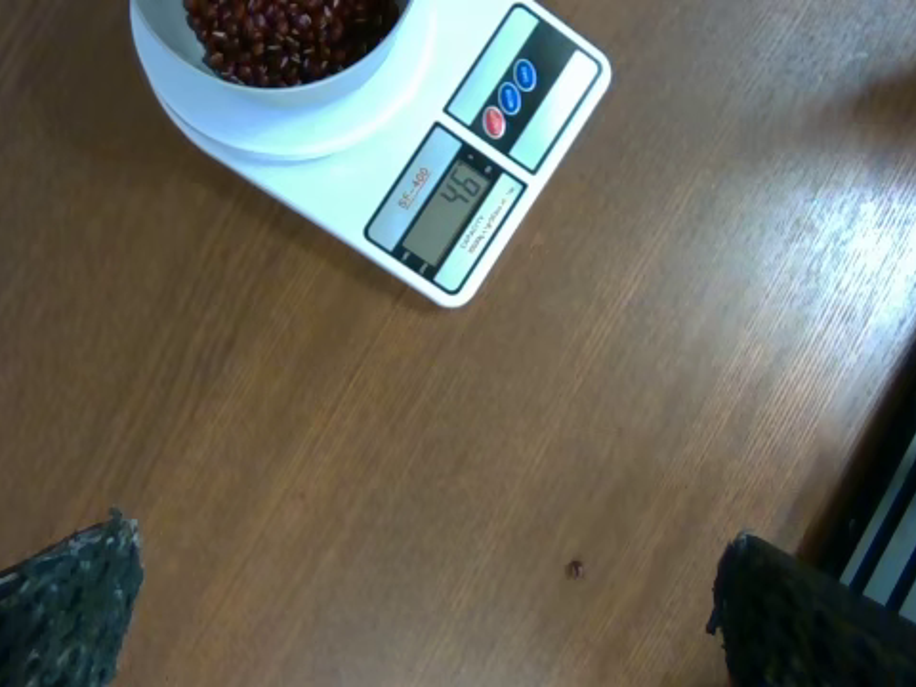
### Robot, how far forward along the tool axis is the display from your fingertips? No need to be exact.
241 mm

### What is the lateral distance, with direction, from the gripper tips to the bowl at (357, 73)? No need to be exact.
left 33 mm

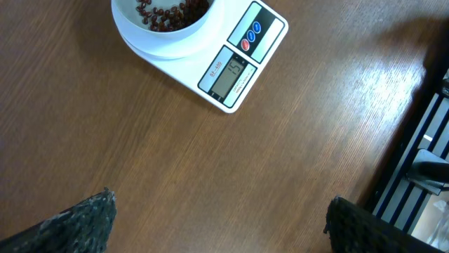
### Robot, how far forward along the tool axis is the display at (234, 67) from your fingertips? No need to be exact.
241 mm

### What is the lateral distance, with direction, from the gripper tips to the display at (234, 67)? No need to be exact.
right 13 mm

